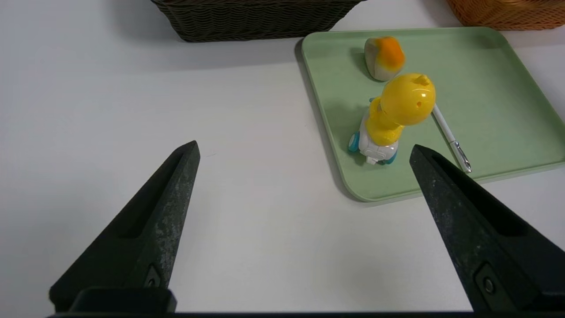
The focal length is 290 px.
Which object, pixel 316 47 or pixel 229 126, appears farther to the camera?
pixel 316 47

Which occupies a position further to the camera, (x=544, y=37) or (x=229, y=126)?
(x=544, y=37)

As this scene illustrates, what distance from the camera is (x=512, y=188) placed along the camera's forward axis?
0.382 m

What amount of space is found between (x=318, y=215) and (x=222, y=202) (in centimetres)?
11.0

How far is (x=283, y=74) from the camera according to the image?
40.3cm

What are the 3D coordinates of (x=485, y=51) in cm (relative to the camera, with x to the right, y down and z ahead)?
(35.5, -19.1, 48.9)

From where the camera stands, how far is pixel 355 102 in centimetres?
39.9

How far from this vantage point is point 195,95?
367mm

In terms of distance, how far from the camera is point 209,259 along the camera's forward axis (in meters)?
0.290

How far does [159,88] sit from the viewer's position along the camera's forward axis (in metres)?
0.364

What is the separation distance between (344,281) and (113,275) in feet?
0.916

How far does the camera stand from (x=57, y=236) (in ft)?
0.911

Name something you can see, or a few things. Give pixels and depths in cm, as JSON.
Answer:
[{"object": "duck toy", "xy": [390, 116], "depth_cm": 29.4}]

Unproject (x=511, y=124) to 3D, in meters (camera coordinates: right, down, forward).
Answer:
(0.350, -0.056, 0.429)

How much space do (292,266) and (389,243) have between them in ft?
0.383

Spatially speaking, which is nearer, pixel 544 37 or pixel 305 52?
pixel 305 52

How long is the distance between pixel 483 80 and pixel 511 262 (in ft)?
1.637

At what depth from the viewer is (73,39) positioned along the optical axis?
375 mm
